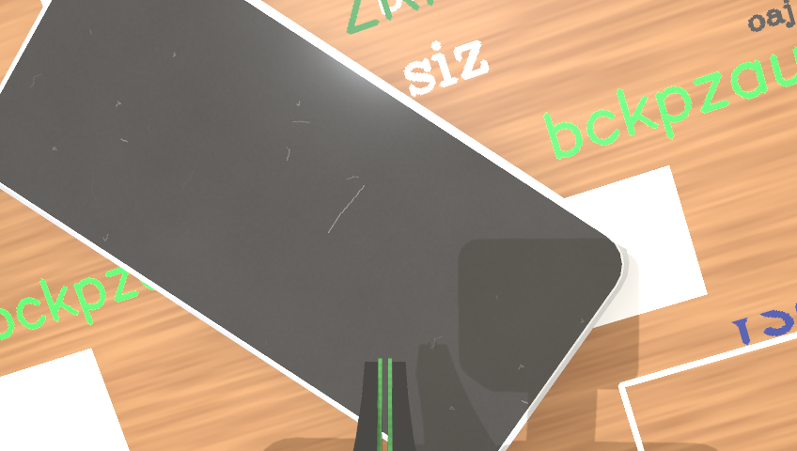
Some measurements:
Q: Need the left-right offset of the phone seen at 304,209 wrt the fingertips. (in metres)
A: Should be 0.019 metres left.
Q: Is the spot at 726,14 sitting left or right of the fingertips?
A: Going by the photo, right.
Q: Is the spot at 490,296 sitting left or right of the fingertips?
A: I'd say right.
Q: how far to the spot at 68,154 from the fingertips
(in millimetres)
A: 107 millimetres from the fingertips.
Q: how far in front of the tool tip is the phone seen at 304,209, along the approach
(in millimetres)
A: Around 65 millimetres forward.
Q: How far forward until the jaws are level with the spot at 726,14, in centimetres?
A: 8.4 centimetres or so.
